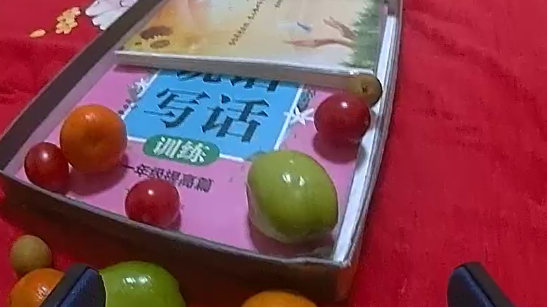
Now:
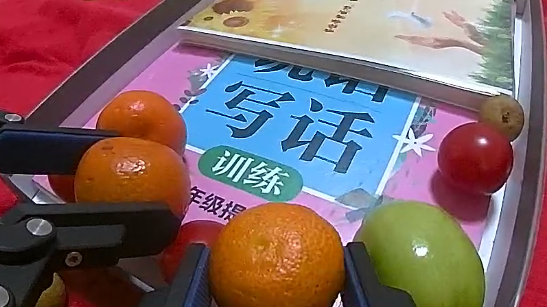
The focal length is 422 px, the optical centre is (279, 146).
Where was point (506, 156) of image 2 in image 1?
[362, 115]
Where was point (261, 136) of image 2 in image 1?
[186, 124]
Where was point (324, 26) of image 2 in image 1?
[229, 40]
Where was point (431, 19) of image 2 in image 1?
[312, 25]
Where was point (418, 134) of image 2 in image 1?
[302, 110]
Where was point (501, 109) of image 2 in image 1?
[361, 84]
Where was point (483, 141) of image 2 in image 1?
[345, 106]
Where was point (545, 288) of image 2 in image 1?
[405, 200]
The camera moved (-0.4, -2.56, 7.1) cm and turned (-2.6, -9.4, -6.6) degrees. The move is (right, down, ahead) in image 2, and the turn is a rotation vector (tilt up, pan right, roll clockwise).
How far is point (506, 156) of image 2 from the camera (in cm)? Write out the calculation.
In image 1: (362, 115)
Lens distortion: too large to triangulate
Estimated depth ~ 15.0 cm
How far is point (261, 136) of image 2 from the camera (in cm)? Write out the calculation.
In image 1: (186, 124)
Lens distortion: small
Corrected for the turn = (186, 124) rotated by (2.6, 9.4, 6.6) degrees = (260, 99)
Shift in y = 99 - 136 = -37 px
Pixels from centre = 99 - 146 = -47 px
Depth = (focal length * move down - pixels from centre * move ahead) / shift = (422 * (-2.56) - (-47) * 7.1) / (-37) = (-1080.32 - (-333.7)) / (-37) = -746.62 / (-37) = 20.2 cm
